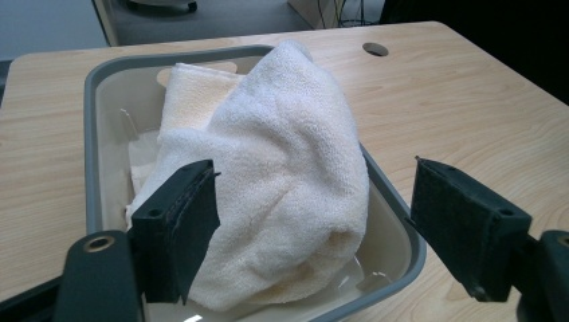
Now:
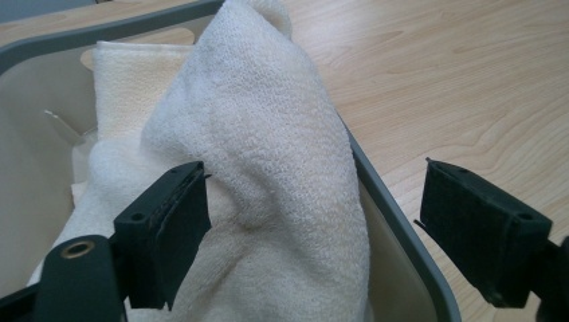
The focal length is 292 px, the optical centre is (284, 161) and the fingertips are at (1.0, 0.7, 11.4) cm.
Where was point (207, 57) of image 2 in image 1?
[268, 73]
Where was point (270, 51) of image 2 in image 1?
[313, 71]
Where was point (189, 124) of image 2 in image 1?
[261, 106]
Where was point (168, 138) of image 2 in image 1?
[245, 115]
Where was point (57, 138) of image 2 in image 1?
[122, 132]
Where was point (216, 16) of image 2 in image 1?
[272, 51]
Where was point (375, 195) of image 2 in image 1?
[377, 181]
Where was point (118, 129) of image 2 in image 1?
[177, 126]
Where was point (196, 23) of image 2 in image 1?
[241, 60]
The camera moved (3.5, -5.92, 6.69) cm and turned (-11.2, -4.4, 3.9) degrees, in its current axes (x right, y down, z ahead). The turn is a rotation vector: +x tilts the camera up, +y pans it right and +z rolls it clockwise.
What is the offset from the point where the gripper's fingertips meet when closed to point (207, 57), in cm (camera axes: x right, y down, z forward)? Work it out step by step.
Match in image 1: (268, 73)
Lens distortion: small
Corrected for the turn = (268, 73) rotated by (11.2, 4.4, -3.9) degrees = (282, 7)
Disparity in x = 282 - 207 = 75 px
Pixels from centre = 282 - 284 = -2 px
Depth = (focal length * move right - pixels from centre * move ahead) / disparity = (292 * 3.5 - (-2) * 6.69) / 75 = (1022 - (-13.38)) / 75 = 1035.38 / 75 = 13.8 cm
Right of the camera = (x - centre x) * depth / focal length = (207 - 284) * 13.8 / 292 = -3.6 cm
Down from the camera = (y - centre y) * depth / focal length = (57 - 161) * 13.8 / 292 = -4.9 cm
Offset = (right, down, depth) - fingertips = (-3.6, -4.9, 13.8) - (1.0, 0.7, 11.4) = (-4.6, -5.6, 2.4) cm
Between the fingers? no
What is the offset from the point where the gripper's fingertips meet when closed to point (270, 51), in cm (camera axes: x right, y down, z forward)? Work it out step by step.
Match in image 1: (313, 71)
Lens distortion: small
Corrected for the turn = (313, 71) rotated by (11.2, 4.4, -3.9) degrees = (331, -1)
Disparity in x = 331 - 270 = 61 px
Pixels from centre = 331 - 284 = 47 px
Depth = (focal length * move right - pixels from centre * move ahead) / disparity = (292 * 3.5 - 47 * 6.69) / 61 = (1022 - 314.43) / 61 = 707.57 / 61 = 11.6 cm
Right of the camera = (x - centre x) * depth / focal length = (270 - 284) * 11.6 / 292 = -0.6 cm
Down from the camera = (y - centre y) * depth / focal length = (51 - 161) * 11.6 / 292 = -4.4 cm
Offset = (right, down, depth) - fingertips = (-0.6, -4.4, 11.6) - (1.0, 0.7, 11.4) = (-1.6, -5.1, 0.2) cm
Between the fingers? no
